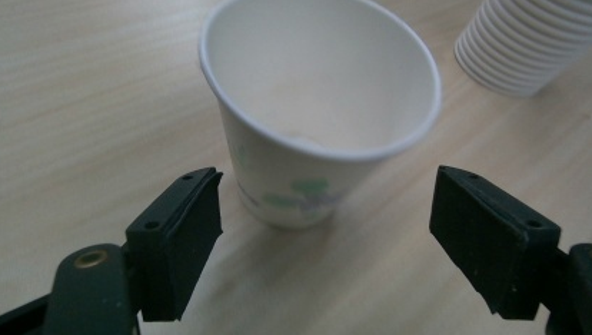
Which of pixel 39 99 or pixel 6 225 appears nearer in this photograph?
pixel 6 225

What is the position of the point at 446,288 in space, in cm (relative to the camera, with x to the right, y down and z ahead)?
(7.1, 5.7, 14.5)

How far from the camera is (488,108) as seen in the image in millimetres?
216

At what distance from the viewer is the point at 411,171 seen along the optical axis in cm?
17.6

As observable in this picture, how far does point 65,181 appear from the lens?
14.1 cm

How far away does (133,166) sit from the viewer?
150 mm

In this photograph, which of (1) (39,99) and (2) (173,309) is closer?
(2) (173,309)

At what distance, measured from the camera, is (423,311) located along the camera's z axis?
0.137 meters

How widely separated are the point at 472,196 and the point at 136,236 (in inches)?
3.17

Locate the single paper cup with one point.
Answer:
[318,110]

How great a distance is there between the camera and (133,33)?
0.643 feet

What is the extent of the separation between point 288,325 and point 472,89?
20.4cm

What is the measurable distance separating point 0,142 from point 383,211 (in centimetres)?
18.8

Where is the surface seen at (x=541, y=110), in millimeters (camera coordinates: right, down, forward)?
(179, -41, 225)

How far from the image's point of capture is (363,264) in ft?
0.473

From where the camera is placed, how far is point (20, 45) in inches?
6.95

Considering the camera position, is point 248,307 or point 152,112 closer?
point 248,307

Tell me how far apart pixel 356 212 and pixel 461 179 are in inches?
2.98
